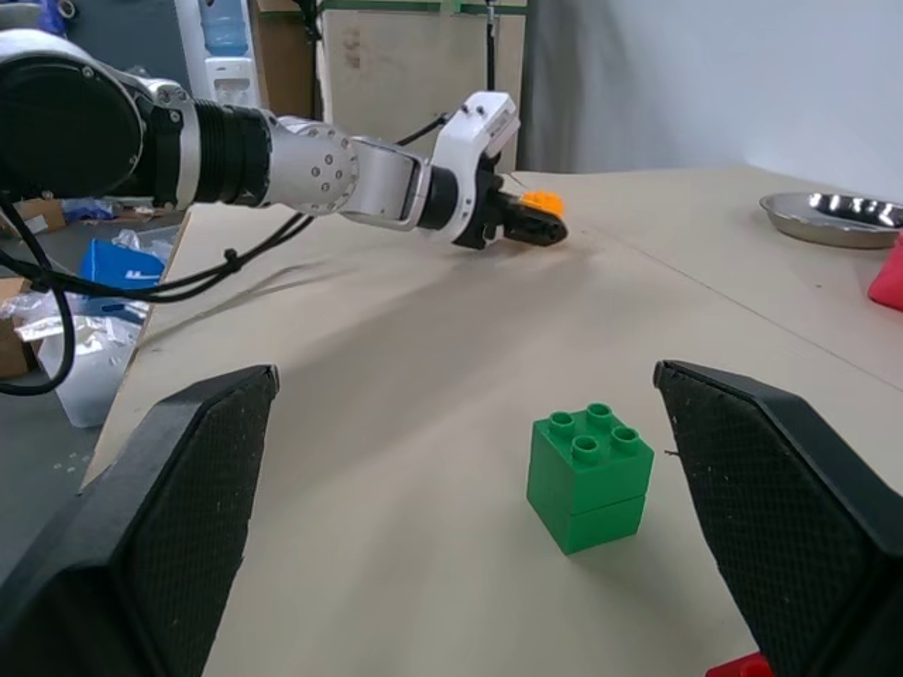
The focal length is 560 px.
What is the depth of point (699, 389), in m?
0.089
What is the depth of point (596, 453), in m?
0.195
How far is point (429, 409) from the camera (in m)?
0.288
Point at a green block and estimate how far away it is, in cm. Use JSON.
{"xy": [590, 464], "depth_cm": 19.5}
